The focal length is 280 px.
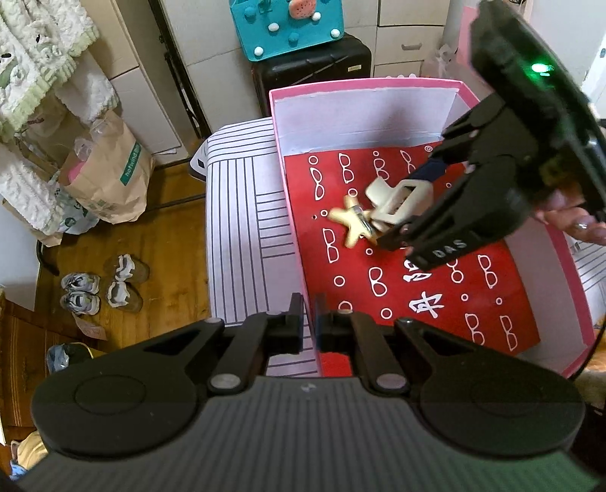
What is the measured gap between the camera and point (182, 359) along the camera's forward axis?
2.46 inches

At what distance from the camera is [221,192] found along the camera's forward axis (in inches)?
12.34

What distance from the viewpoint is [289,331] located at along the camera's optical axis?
0.339 feet

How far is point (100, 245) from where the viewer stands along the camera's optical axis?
41.77 inches

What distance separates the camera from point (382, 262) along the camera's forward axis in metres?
0.250

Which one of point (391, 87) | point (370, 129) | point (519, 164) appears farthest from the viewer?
point (370, 129)

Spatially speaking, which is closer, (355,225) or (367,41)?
(355,225)

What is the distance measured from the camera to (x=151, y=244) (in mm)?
1045

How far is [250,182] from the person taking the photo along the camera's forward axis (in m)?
0.315

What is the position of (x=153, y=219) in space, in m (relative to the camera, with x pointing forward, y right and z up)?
(1.101, -0.665, 0.062)

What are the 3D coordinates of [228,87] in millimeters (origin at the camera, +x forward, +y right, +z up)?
(884, -278, 521)

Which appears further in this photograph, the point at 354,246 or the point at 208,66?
the point at 208,66

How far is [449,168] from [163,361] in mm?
313

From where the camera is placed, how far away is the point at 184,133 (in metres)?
1.168

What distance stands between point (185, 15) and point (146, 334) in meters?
1.089

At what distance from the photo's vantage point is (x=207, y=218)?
0.300 m

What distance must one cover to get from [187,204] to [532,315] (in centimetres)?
118.4

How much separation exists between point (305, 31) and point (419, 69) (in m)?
0.695

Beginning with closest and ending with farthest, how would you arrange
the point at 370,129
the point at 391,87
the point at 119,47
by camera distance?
1. the point at 391,87
2. the point at 370,129
3. the point at 119,47

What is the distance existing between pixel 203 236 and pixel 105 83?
0.720 m

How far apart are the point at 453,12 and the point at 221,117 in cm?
107.1

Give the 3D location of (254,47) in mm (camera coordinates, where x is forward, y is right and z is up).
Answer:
(637, -141, 504)

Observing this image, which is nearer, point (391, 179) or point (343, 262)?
point (343, 262)
